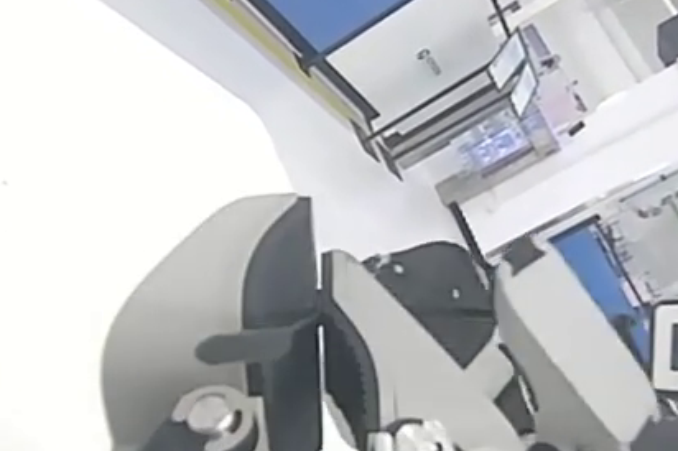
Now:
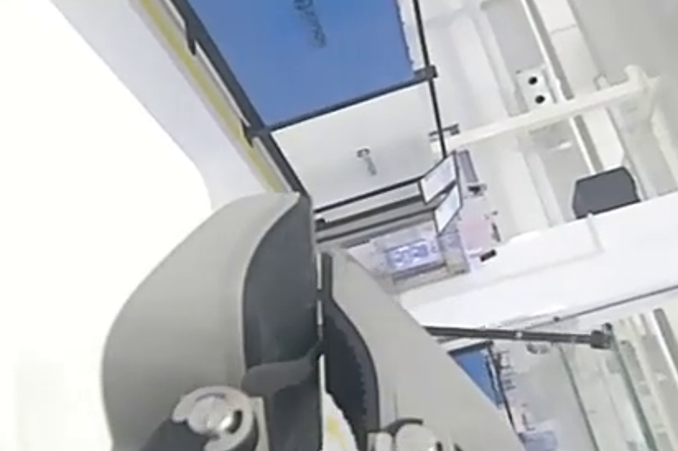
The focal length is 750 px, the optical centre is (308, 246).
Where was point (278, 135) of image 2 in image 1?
[334, 59]
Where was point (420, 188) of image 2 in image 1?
[490, 76]
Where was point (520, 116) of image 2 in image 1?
out of view
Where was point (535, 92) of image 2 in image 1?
out of view
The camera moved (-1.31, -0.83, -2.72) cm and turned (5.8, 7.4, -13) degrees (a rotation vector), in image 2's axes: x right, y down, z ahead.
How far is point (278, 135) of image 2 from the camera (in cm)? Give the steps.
In image 1: (334, 59)
Lens distortion: small
With the camera's turn undone = (334, 59) rotated by (-5.8, -7.4, 13) degrees = (270, 137)
Shift in x = 270 - 278 = -8 px, too small to triangulate
Estimated depth ≈ 373.7 cm
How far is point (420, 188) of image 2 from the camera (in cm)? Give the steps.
In image 1: (490, 76)
Lens distortion: small
With the camera's turn undone = (490, 76) rotated by (-5.8, -7.4, 13) degrees = (412, 189)
Shift in x = 412 - 420 = -8 px, too small to triangulate
Estimated depth ≈ 405.3 cm
